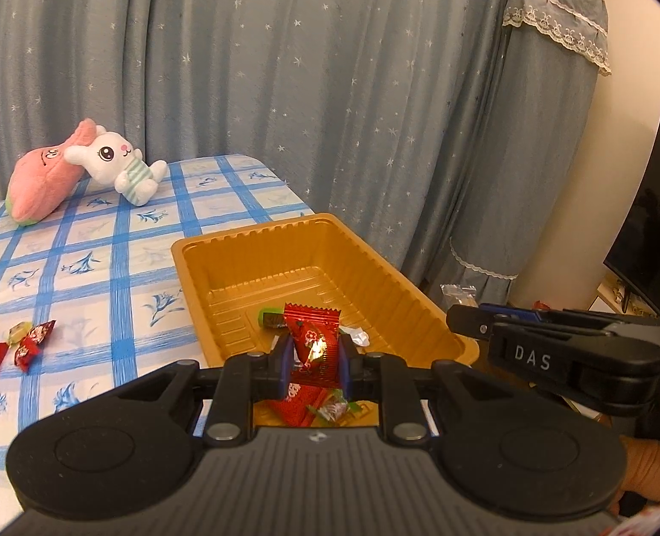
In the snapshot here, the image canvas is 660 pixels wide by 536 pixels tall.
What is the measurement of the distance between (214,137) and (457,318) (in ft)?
2.518

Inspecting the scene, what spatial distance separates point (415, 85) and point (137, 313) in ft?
3.340

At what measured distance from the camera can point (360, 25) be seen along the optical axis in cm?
74.8

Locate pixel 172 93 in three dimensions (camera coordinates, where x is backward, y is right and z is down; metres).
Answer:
(-0.590, -0.361, -0.404)

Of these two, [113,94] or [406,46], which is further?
[406,46]

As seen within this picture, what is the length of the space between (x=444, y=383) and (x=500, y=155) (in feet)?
3.700

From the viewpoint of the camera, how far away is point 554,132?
0.829 metres

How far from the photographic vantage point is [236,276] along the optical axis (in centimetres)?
36.6

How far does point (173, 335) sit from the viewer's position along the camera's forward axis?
296 mm

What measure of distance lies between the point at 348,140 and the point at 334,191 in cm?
19.4

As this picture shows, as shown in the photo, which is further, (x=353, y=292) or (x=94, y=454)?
(x=353, y=292)

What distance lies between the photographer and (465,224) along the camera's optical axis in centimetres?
119.6

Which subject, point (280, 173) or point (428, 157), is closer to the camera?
point (280, 173)

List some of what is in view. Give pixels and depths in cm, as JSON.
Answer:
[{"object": "blue-and-white checked cloth", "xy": [90, 266], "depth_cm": 34.5}, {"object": "orange ribbed plastic tray", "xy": [326, 266], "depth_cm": 41.3}, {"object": "red foil candy packet", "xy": [314, 343], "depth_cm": 14.2}]

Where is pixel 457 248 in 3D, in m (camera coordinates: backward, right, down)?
(-1.257, 0.533, -0.079)

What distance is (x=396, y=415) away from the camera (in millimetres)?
67

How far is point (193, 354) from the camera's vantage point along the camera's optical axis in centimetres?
28.3

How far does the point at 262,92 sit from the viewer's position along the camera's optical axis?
2.406 ft
